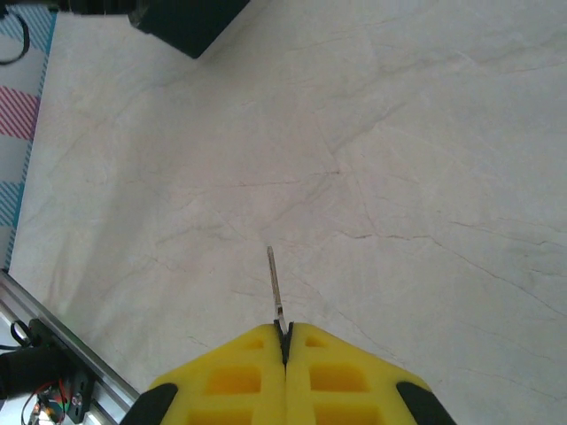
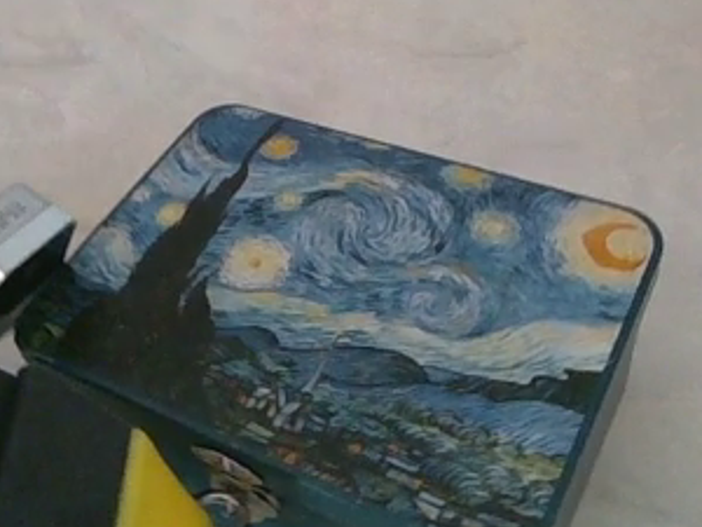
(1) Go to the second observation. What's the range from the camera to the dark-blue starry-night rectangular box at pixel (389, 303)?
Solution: 0.279 m.
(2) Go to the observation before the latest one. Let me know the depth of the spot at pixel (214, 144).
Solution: 0.356 m.
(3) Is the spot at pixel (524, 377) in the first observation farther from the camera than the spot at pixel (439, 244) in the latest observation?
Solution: No.
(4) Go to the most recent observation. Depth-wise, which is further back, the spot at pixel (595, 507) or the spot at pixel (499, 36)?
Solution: The spot at pixel (499, 36).
